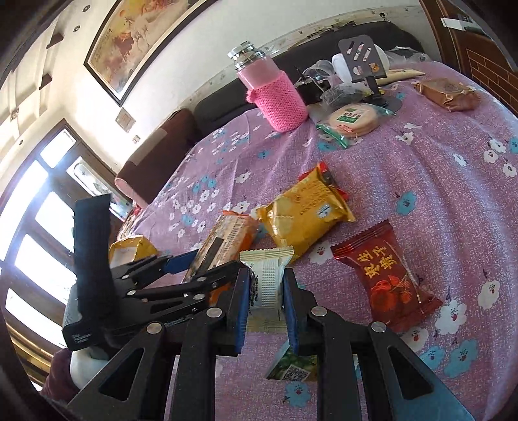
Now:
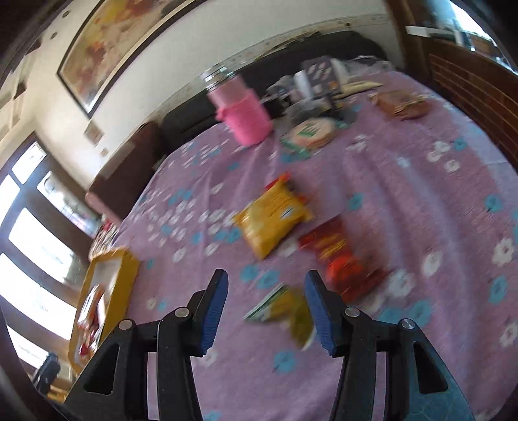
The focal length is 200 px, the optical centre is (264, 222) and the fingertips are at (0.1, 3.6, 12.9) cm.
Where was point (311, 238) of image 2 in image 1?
[352, 247]
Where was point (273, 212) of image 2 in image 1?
[305, 210]
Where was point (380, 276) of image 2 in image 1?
[430, 305]
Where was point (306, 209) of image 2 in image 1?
[345, 208]
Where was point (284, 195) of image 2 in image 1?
[319, 189]
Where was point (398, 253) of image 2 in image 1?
[453, 277]
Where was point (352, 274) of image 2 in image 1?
[400, 302]
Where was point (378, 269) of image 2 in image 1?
[430, 297]
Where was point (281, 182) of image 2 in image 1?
[316, 173]
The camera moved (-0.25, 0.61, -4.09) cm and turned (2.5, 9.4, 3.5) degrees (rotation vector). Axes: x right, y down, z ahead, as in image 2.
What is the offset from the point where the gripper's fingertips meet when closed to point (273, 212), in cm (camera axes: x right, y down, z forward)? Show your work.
Same point in image 1: (305, 210)
Lens distortion: small
Without the rotation = (305, 210) rotated by (-2.5, -9.4, -3.5) degrees = (271, 217)
Shift in y = 217 - 212 = 5 px, too small to triangulate
Depth ≈ 20.9 cm
Right of the camera = (x - centre x) × depth / focal length = (273 - 264) × 20.9 / 200 = 0.9 cm
Down from the camera = (y - centre y) × depth / focal length = (212 - 222) × 20.9 / 200 = -1.0 cm
Offset = (right, down, depth) - fingertips = (0.9, -1.0, 20.9) - (0.1, 3.6, 12.9) = (0.8, -4.6, 8.0) cm
Between the fingers? no
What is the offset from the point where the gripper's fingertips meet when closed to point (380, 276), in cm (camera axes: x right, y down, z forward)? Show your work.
Same point in image 1: (430, 305)
Lens distortion: too large to triangulate
Depth ≈ 13.6 cm
Right of the camera ≈ 9.3 cm
Down from the camera ≈ 4.2 cm
Offset = (right, down, depth) - fingertips = (9.3, 4.2, 13.6) - (0.1, 3.6, 12.9) = (9.2, 0.6, 0.7) cm
Between the fingers? no
